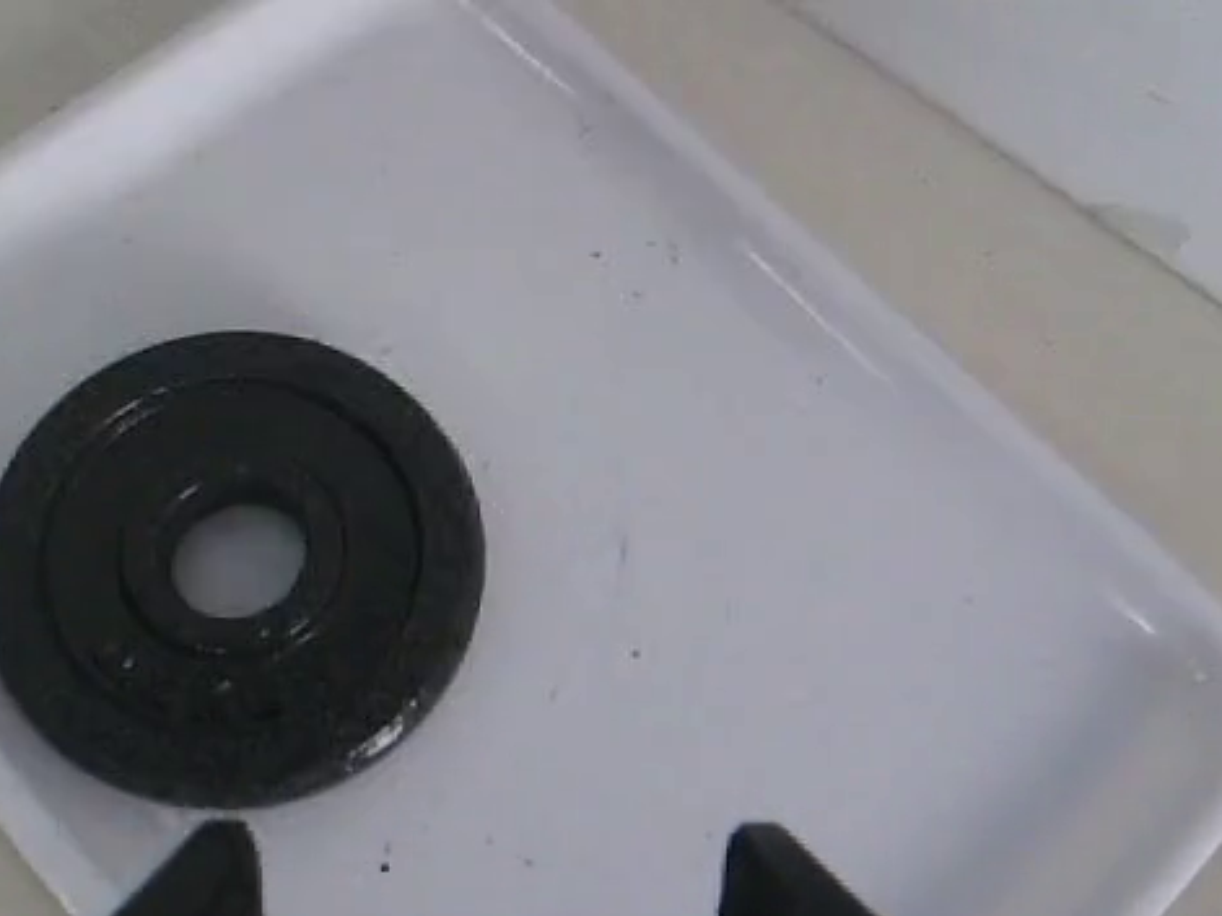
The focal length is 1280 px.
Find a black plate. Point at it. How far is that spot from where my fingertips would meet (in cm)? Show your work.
Where the fingertips would meet: pixel (506, 908), depth: about 12.0 cm
Black plate: pixel (232, 712), depth: about 23.1 cm
Forward = object depth - fingertip depth = 23.1 - 12.0 = 11.1 cm
Right of the fingertips: about -5.0 cm
Down from the fingertips: about -0.6 cm
Total distance = sqrt(forward^2 + right^2 + down^2) = sqrt(11.1^2 + (-5.0)^2 + (-0.6)^2) = 12.2 cm
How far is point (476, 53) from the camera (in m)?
0.308
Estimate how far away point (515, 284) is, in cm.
28.4
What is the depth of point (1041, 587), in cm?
26.5
